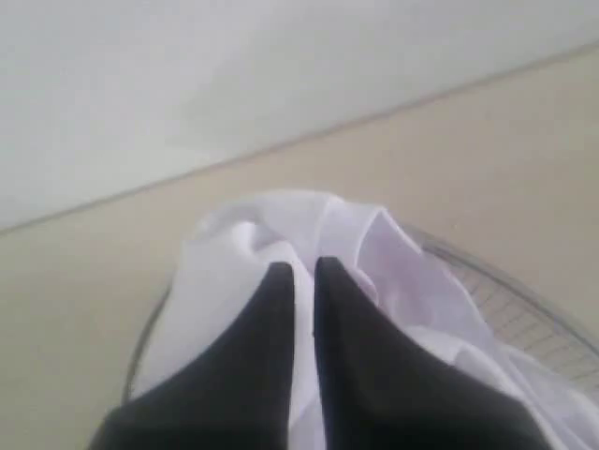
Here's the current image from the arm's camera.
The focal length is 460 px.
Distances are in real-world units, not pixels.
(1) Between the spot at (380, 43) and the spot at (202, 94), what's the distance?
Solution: ~11.4 centimetres
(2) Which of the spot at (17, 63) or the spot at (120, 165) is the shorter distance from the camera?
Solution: The spot at (17, 63)
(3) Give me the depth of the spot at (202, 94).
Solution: ~29.3 centimetres
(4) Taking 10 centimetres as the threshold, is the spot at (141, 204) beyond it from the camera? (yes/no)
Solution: Yes
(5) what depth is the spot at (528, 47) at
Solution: ~29.3 centimetres
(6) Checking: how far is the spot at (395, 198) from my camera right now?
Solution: ~29.4 centimetres
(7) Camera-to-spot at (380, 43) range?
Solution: ~27.9 centimetres
